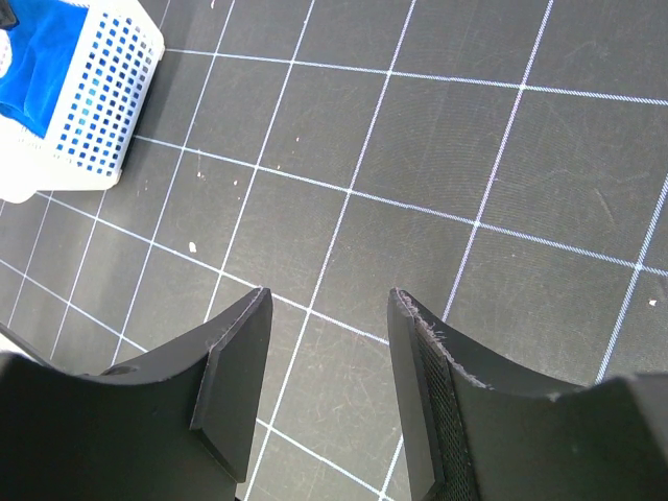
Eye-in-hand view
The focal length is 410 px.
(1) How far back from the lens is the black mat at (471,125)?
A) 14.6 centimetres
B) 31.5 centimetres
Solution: B) 31.5 centimetres
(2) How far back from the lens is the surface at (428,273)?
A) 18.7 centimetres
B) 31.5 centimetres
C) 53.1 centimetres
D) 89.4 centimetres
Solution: B) 31.5 centimetres
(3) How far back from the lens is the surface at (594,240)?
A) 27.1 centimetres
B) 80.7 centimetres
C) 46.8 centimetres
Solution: A) 27.1 centimetres
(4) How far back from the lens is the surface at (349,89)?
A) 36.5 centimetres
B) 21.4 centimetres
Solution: A) 36.5 centimetres
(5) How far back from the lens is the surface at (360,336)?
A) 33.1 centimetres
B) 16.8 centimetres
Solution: A) 33.1 centimetres
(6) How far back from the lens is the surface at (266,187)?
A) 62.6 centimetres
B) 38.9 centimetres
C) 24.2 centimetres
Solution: B) 38.9 centimetres
